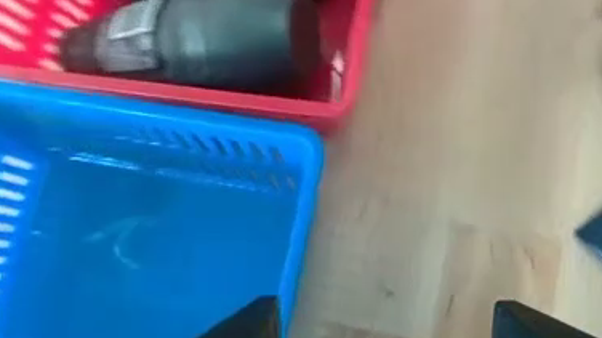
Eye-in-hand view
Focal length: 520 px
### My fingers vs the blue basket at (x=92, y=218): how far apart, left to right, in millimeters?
121 mm to the left.

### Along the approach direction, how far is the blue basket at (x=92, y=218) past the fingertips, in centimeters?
12.0 cm.

